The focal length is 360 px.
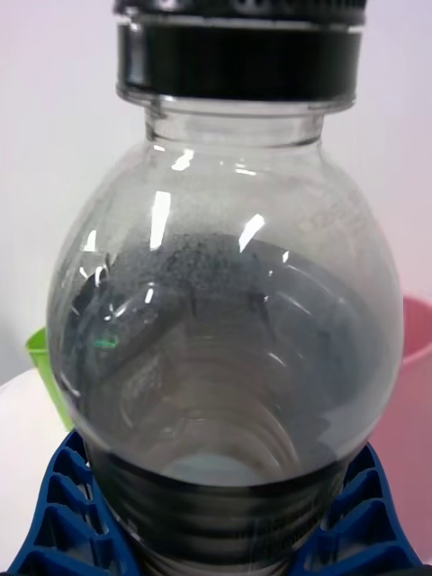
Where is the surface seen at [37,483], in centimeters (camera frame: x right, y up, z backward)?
(-27.6, -30.5, -55.1)

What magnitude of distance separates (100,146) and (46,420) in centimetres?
55.7

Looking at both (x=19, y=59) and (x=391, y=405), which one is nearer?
(x=391, y=405)

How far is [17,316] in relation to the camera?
0.900 metres

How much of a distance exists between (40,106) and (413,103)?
53.2 cm

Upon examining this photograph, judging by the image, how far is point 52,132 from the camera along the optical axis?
56.7cm

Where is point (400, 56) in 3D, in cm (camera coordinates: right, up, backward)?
(19.6, 24.4, -36.4)

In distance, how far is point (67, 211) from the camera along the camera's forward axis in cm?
62.2

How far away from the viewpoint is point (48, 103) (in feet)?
1.800

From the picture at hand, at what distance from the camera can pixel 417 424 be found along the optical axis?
0.281 meters

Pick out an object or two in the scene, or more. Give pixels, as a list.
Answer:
- bottle (224, 332)

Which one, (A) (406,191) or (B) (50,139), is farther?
(B) (50,139)

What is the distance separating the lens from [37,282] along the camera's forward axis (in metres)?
0.777

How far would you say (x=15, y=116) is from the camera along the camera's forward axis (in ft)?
1.955

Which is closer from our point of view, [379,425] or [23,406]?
[379,425]

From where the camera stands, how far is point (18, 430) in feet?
2.363

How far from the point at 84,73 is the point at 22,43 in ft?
0.430

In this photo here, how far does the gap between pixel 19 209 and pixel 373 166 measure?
640mm
